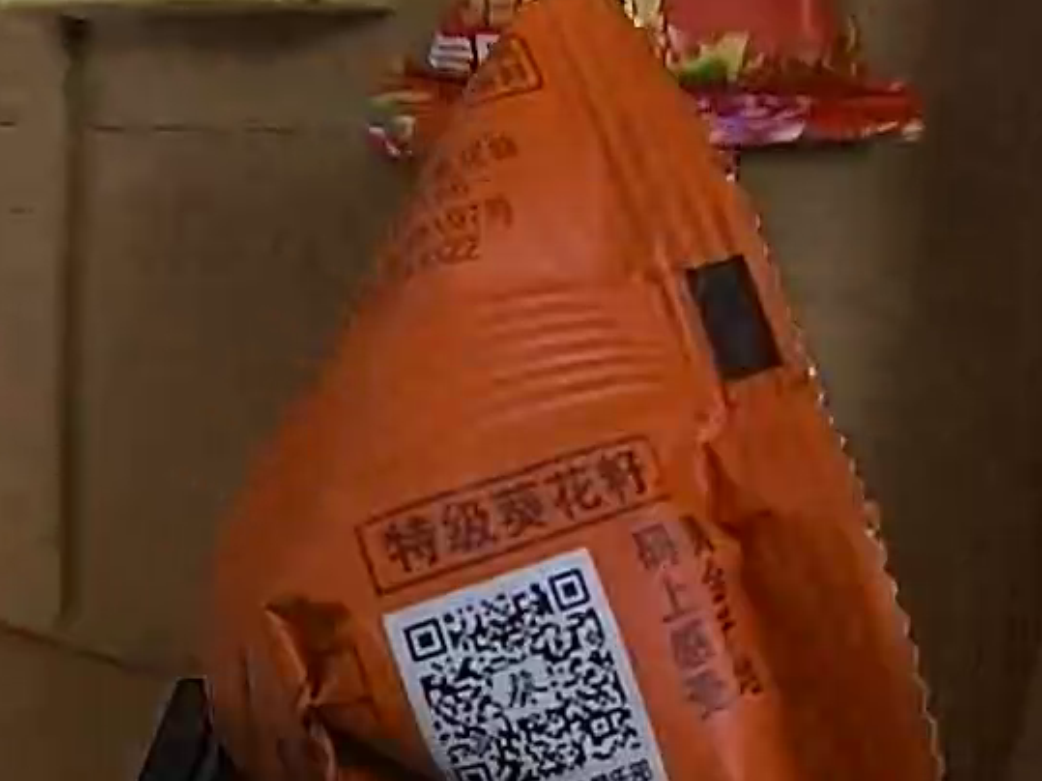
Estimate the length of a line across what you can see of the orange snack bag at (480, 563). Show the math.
Real size ≈ 5.1 cm
Edge pixels: (207, 671), (832, 425)
Size in pixels = √((832 − 207)² + (671 − 425)²) = 672 px
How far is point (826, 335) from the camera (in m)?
0.184
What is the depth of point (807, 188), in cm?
18.0
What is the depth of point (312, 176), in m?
0.219
